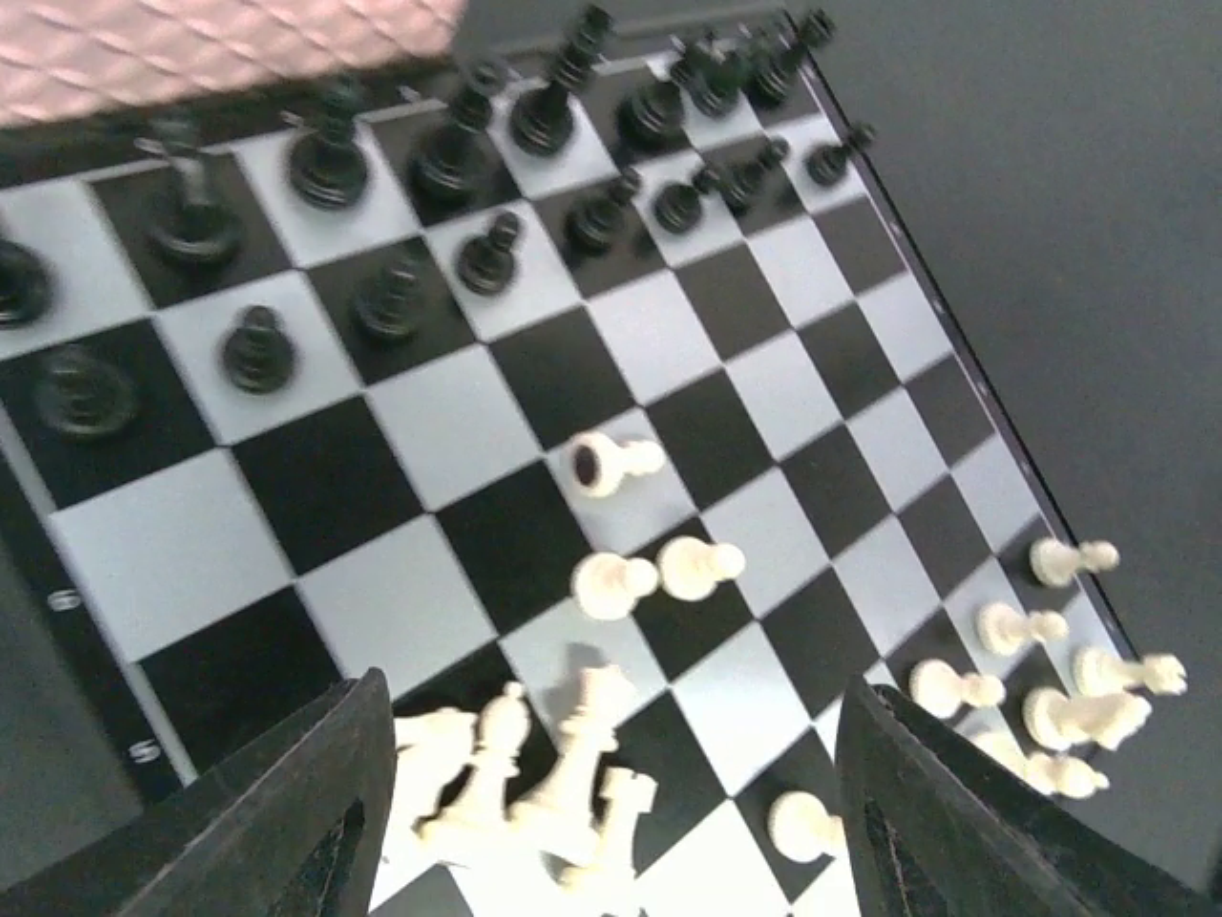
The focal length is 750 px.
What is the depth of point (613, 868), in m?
0.158
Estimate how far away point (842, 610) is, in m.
0.212
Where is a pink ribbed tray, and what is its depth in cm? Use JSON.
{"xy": [79, 58], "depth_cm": 14.6}
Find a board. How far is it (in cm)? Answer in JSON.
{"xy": [384, 514], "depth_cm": 16.5}
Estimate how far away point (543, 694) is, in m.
0.170
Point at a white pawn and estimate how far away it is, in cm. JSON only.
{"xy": [694, 564], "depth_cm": 18.6}
